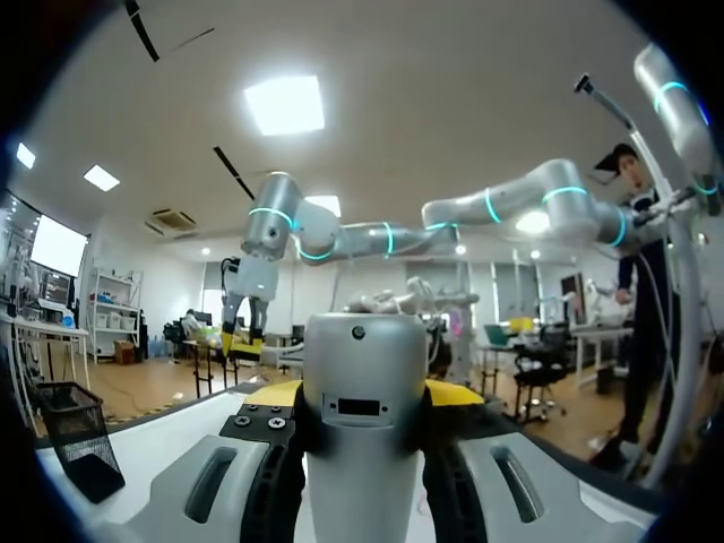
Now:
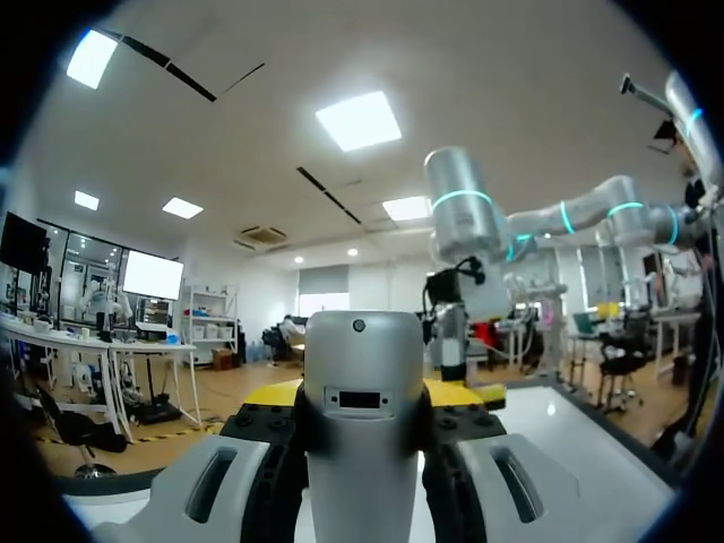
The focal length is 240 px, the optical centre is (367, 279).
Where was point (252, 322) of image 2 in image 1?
[155, 315]
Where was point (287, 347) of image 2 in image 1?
[188, 344]
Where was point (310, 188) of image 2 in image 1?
[224, 172]
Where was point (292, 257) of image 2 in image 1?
[199, 247]
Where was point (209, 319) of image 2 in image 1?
[113, 307]
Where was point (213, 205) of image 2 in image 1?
[129, 179]
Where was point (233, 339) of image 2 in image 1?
[135, 332]
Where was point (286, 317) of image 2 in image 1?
[189, 311]
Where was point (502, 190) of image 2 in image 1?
[420, 199]
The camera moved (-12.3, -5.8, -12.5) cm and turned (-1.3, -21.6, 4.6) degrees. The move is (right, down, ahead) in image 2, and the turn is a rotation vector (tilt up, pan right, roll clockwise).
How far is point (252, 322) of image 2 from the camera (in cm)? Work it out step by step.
Match in image 1: (155, 315)
Lens distortion: too large to triangulate
Depth by eye ≈ 492.9 cm
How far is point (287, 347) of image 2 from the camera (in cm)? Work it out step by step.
Match in image 1: (188, 344)
Lens distortion: too large to triangulate
Depth by eye ≈ 493.6 cm
